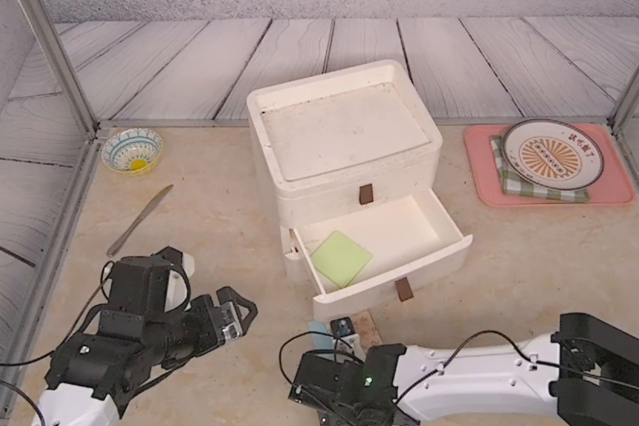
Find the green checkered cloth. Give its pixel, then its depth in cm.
(511, 184), 110.4 cm
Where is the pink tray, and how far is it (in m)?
(614, 186), 1.112 m
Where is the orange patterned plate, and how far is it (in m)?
(557, 154), 1.160 m
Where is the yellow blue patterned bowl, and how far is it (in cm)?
(130, 151), 117.0 cm
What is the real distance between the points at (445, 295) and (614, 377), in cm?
47.6
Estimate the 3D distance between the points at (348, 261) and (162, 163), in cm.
46.7
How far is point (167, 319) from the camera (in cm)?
66.7
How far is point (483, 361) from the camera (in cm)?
53.0
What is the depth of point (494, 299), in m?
0.963
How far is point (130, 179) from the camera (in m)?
1.132
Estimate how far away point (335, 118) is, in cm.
91.6
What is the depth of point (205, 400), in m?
0.854
